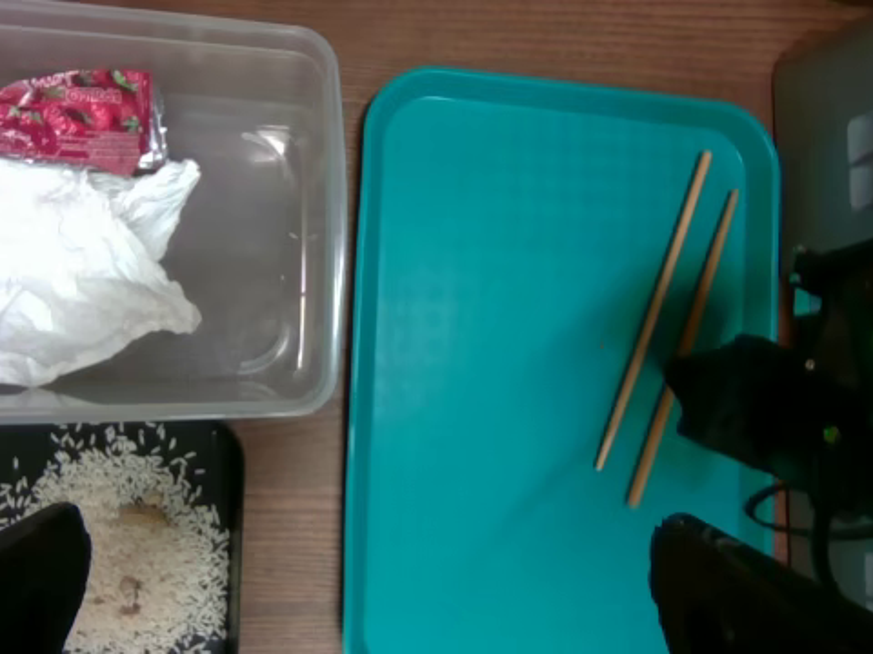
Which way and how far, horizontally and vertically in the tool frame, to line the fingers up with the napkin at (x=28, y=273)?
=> 190 millimeters to the left / 43 millimeters down
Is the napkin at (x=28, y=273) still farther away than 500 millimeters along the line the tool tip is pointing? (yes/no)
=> No
